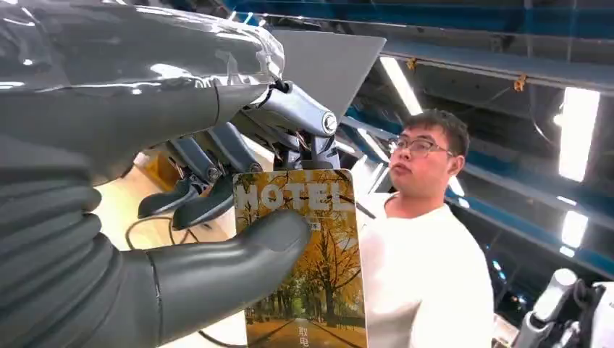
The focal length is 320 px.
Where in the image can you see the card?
(308, 255)

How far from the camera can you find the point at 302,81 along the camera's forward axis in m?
0.61

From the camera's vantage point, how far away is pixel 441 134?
70.9cm

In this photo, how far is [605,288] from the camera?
1429 mm
